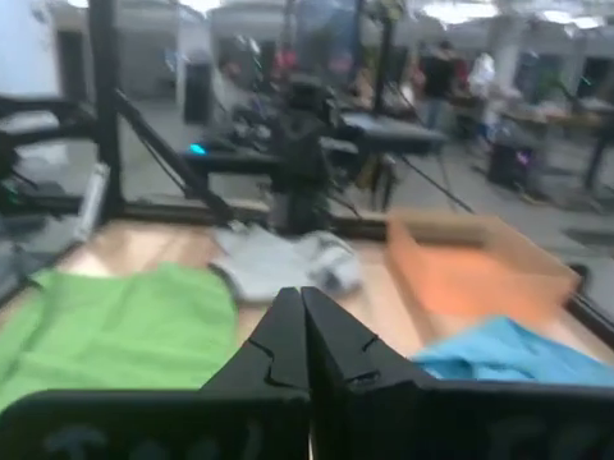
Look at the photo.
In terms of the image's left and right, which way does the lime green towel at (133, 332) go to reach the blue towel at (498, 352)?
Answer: right
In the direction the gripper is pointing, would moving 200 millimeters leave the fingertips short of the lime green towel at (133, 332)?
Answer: yes
